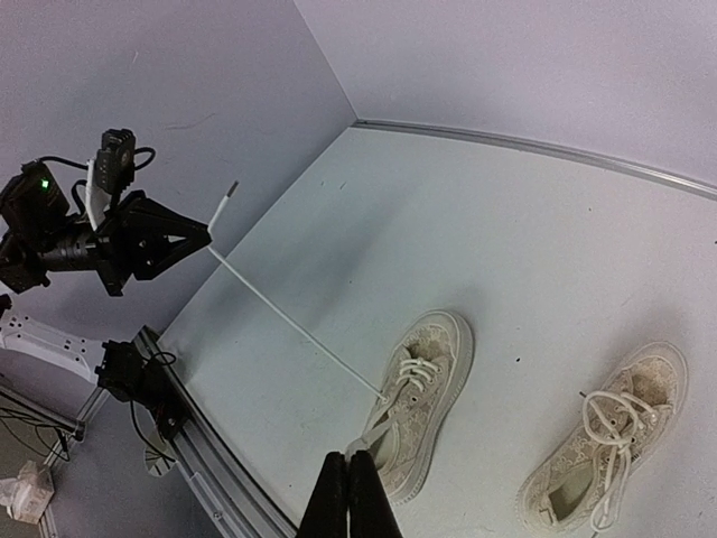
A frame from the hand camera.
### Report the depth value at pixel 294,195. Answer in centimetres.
Roughly 86.6 centimetres.

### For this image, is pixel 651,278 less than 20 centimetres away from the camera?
no

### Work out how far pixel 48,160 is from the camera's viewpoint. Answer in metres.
Its depth is about 0.492 metres.

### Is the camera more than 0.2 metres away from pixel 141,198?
yes

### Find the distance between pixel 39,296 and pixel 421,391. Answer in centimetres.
Looks like 72.1 centimetres.

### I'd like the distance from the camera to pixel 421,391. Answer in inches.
The depth is 17.0 inches.

